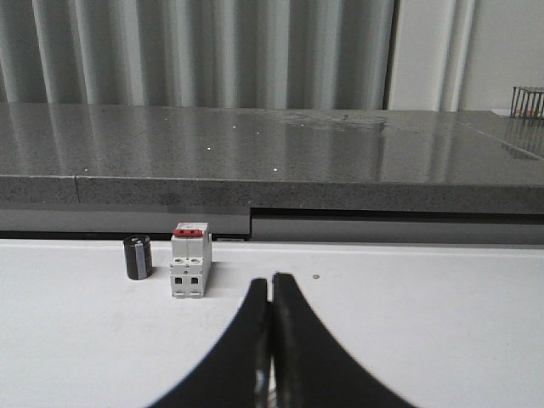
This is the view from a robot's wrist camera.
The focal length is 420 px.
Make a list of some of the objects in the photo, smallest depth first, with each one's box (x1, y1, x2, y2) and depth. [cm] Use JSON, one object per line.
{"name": "black cylinder", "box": [123, 235, 152, 280], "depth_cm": 47.5}
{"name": "black wire rack", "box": [510, 87, 544, 119], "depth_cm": 96.5}

